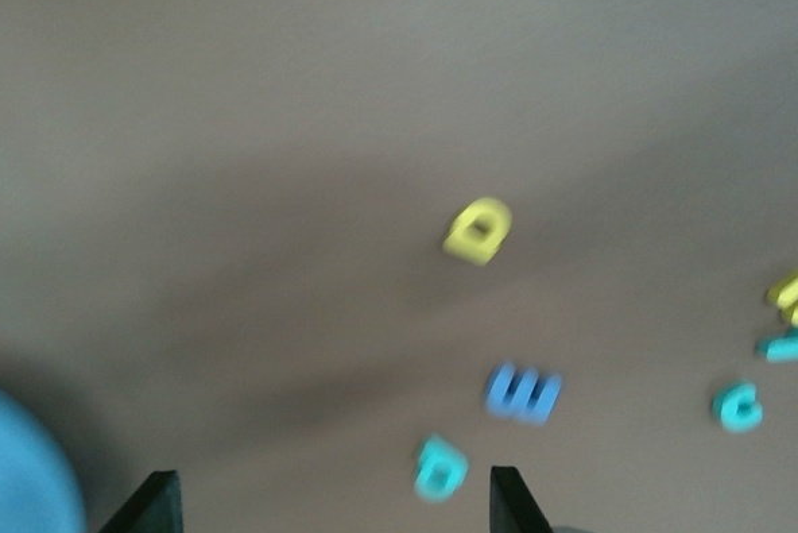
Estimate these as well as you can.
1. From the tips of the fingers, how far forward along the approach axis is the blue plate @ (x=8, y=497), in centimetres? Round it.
12 centimetres.
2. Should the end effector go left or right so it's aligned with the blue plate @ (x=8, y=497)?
Left.
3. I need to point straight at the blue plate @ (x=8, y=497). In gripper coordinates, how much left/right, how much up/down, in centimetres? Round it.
Left: 20 centimetres, down: 7 centimetres.
